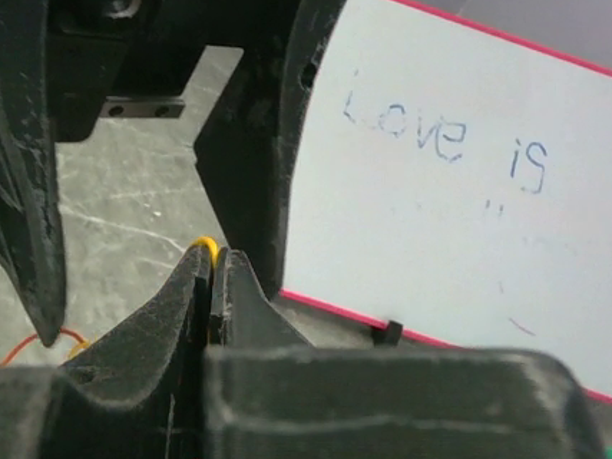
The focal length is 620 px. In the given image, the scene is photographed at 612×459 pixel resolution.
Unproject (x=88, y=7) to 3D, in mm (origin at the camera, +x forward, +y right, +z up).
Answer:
(180, -67, 68)

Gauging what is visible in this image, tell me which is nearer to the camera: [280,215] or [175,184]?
[280,215]

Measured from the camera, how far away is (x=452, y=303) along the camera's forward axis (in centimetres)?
58.9

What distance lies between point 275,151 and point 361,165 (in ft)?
1.215

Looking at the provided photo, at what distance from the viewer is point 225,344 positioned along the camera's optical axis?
88 mm

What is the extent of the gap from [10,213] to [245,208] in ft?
0.274

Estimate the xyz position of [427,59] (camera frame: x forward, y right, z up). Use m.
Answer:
(0.587, 0.113, 0.160)

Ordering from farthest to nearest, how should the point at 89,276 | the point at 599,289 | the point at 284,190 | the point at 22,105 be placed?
the point at 599,289, the point at 89,276, the point at 284,190, the point at 22,105

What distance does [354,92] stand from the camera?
1.893 feet

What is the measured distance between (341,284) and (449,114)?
188mm

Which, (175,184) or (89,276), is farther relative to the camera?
(175,184)

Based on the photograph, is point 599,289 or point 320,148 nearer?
point 320,148

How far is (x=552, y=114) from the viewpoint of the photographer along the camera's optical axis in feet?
1.983

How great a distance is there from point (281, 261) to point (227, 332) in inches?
5.19

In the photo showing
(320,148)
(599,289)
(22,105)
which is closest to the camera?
(22,105)

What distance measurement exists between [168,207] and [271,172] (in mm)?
398

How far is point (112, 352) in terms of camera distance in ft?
0.274

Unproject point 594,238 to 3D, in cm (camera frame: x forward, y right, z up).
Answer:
(61.0, 26.6, -0.7)

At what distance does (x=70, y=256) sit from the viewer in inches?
20.52

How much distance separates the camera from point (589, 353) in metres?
0.608

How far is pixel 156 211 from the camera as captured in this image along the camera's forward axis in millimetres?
587

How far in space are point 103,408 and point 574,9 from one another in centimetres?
86.4

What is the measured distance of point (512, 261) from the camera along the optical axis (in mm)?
598
